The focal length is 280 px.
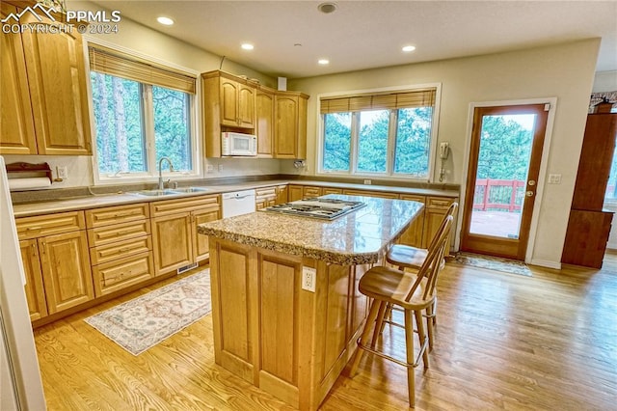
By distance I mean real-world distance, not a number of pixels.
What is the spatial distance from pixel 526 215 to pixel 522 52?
204cm

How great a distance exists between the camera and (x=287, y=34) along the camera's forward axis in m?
3.15

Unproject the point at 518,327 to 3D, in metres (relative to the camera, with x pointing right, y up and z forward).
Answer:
(1.71, -0.99, 2.29)

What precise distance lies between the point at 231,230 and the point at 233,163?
119 inches

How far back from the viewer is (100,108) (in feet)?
9.25

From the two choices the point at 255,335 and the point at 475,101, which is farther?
the point at 475,101

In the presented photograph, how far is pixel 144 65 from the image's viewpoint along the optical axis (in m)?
3.07

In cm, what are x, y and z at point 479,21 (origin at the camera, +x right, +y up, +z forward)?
(167, 180, 276)

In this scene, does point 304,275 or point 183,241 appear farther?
point 183,241

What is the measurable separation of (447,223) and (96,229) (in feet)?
8.76

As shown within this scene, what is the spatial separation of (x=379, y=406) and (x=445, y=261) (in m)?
2.64

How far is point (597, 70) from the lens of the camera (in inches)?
161

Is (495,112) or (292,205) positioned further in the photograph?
(495,112)

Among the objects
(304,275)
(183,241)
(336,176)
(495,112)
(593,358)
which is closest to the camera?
(304,275)

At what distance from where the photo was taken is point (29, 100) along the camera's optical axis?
6.73 ft

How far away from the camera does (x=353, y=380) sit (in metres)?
1.73

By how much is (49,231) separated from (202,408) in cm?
171

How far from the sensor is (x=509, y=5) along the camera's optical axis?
2.45 metres

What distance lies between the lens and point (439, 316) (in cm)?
245

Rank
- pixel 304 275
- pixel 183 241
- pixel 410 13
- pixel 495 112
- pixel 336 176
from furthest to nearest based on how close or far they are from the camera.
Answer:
pixel 336 176 → pixel 495 112 → pixel 183 241 → pixel 410 13 → pixel 304 275

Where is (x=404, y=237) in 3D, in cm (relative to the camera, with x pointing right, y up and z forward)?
(132, -44, 386)

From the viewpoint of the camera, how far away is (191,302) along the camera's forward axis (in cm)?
259

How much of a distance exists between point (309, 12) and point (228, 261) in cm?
242
